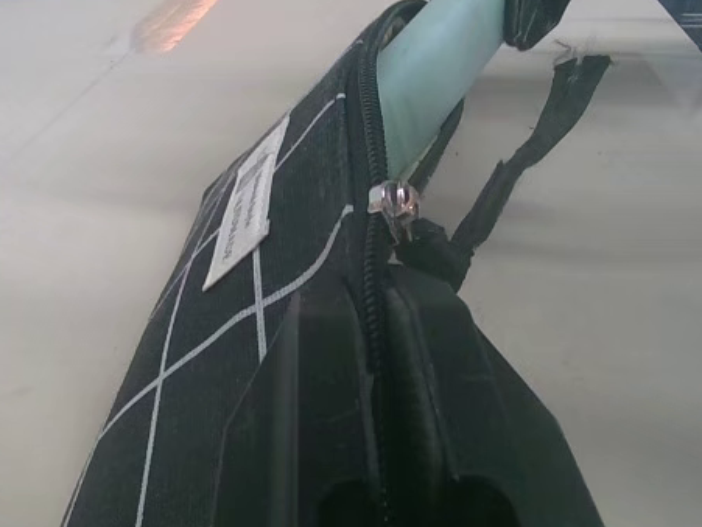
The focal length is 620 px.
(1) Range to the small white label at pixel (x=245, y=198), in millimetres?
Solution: Depth: 182 mm.
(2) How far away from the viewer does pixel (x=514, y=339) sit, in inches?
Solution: Roughly 8.2 in from the viewpoint.
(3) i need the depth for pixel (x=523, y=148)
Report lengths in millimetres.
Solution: I'd say 304 mm.
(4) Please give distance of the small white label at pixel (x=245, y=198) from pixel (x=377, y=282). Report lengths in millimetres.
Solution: ~106 mm
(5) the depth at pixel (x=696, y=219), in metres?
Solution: That's 0.250 m.
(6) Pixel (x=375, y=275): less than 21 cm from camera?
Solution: Yep
